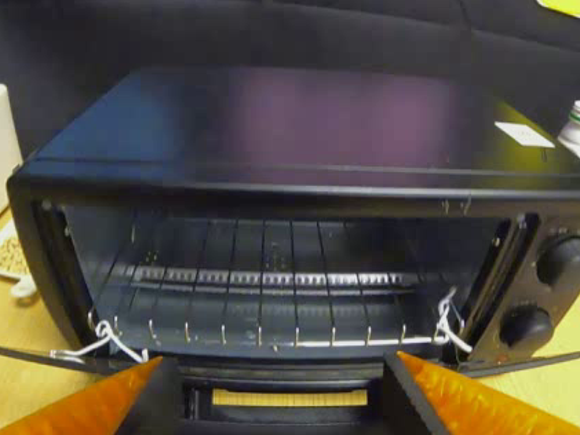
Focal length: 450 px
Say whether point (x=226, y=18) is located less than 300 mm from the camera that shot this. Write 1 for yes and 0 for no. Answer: 0
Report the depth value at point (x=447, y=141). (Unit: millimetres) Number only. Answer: 243
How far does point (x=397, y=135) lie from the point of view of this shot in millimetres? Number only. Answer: 245
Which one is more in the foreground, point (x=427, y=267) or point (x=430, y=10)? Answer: point (x=427, y=267)
